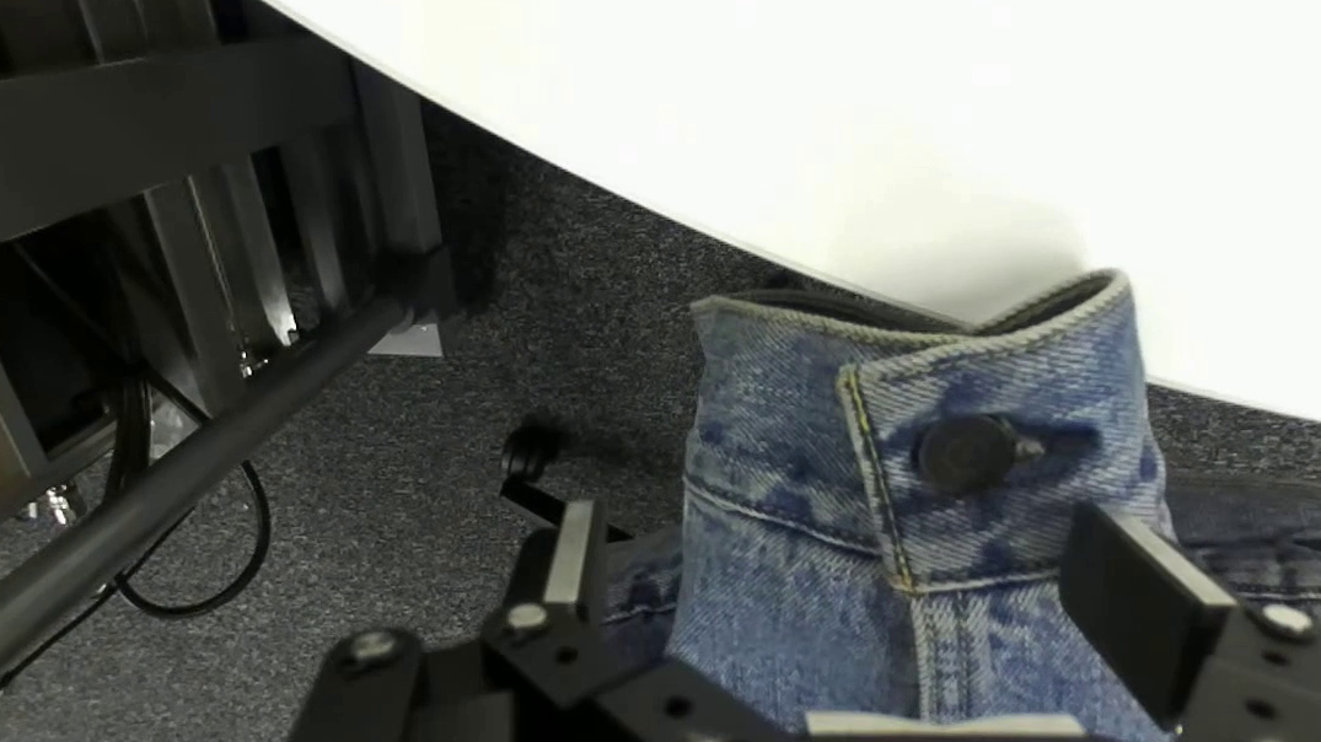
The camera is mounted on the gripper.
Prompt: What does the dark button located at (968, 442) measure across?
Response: Looks like 1.9 cm.

